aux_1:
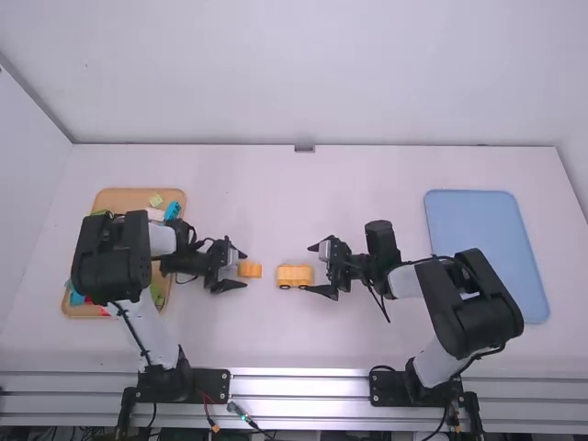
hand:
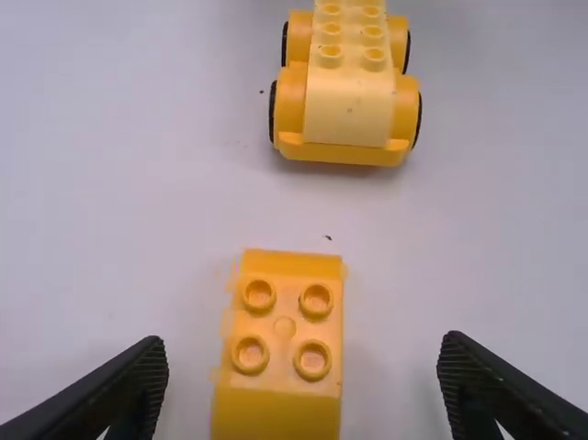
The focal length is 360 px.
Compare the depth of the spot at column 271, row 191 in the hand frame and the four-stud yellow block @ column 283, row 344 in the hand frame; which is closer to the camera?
the four-stud yellow block @ column 283, row 344 in the hand frame
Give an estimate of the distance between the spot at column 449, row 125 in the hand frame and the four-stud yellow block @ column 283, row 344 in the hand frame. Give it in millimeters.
approx. 139 mm
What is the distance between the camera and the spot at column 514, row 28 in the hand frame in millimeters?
approx. 227 mm
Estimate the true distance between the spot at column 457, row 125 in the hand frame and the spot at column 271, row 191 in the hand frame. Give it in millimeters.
approx. 100 mm
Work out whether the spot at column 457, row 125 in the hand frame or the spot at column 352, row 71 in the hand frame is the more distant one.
the spot at column 457, row 125 in the hand frame
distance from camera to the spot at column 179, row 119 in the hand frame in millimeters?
approx. 172 mm
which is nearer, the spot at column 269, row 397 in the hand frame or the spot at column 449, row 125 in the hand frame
the spot at column 269, row 397 in the hand frame
